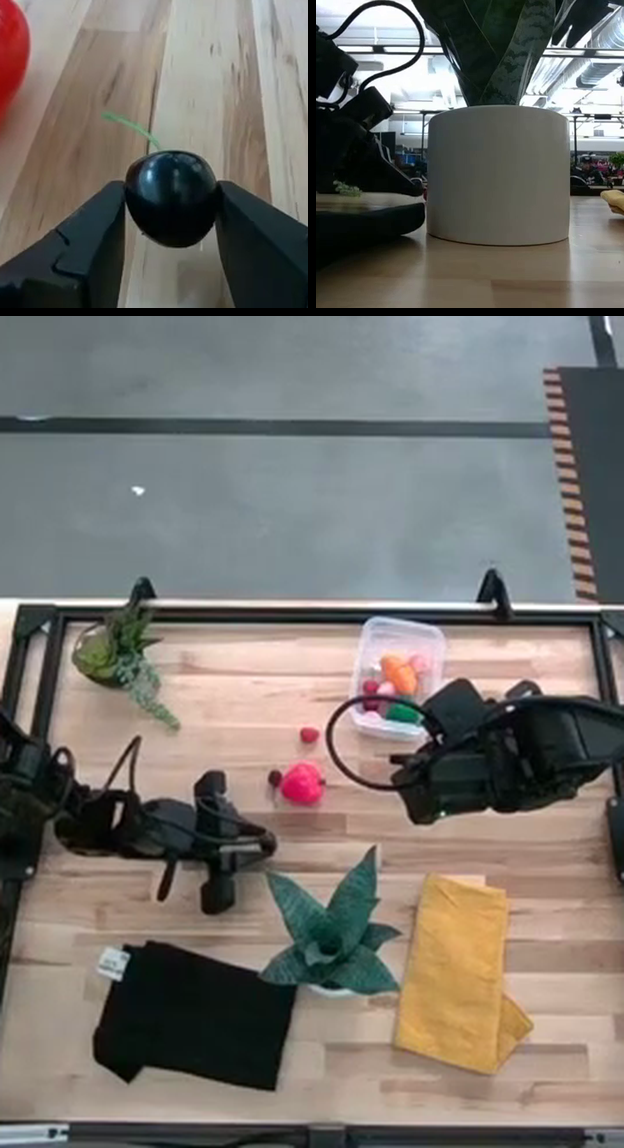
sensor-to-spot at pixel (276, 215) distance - 84 mm
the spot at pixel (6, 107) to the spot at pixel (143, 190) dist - 71 mm
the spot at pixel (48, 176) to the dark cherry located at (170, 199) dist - 58 mm
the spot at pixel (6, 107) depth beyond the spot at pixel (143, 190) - 41 mm
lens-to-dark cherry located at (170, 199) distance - 95 mm
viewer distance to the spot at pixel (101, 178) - 136 mm
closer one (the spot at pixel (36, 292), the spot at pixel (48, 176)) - the spot at pixel (36, 292)
